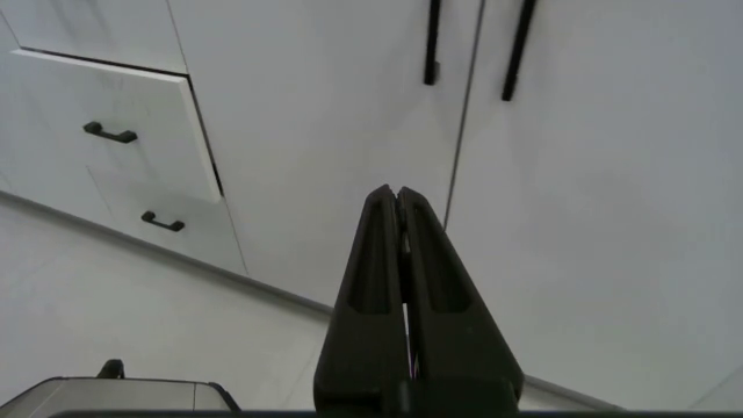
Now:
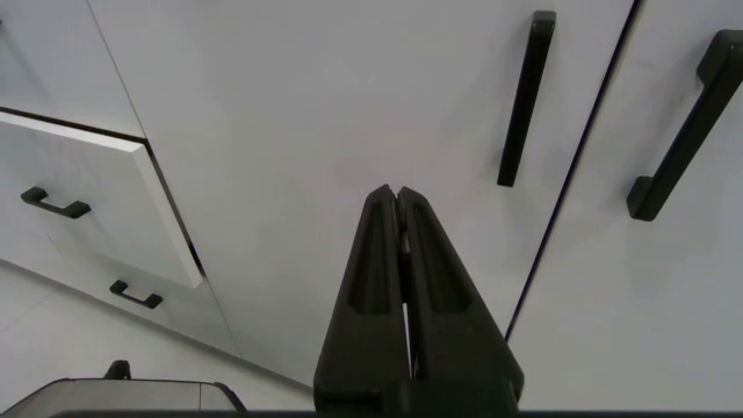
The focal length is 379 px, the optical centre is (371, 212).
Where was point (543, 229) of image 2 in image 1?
[458, 119]
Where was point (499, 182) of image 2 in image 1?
[426, 82]
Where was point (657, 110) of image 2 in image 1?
[508, 31]
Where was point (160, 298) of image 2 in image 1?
[183, 224]
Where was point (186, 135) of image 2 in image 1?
[220, 68]
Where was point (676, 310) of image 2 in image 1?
[543, 172]
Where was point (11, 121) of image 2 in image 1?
[82, 65]
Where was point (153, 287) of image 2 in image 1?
[178, 211]
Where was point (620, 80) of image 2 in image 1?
[486, 13]
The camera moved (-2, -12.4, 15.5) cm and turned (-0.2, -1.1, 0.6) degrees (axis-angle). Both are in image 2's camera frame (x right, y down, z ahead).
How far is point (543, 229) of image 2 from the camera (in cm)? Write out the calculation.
In image 1: (458, 119)
Lens distortion: small
With the camera's turn undone = (458, 119) rotated by (0.2, 1.1, -0.6) degrees = (465, 116)
Shift in y = 116 - 229 = -113 px
Pixels from centre = 116 - 212 = -96 px
Depth = (focal length * move down - pixels from centre * move ahead) / shift = (379 * (-12.4) - (-96) * 15.5) / (-113) = (-4699.6 - (-1488)) / (-113) = -3211.6 / (-113) = 28.4 cm
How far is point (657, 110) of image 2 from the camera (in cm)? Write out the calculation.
In image 1: (508, 31)
Lens distortion: small
With the camera's turn undone = (508, 31) rotated by (0.2, 1.1, -0.6) degrees = (515, 27)
Shift in x = 515 - 657 = -142 px
Pixels from centre = 515 - 371 = 144 px
Depth = (focal length * move right - pixels from centre * move ahead) / shift = (379 * (-2) - 144 * 15.5) / (-142) = (-758 - 2232) / (-142) = -2990 / (-142) = 21.1 cm
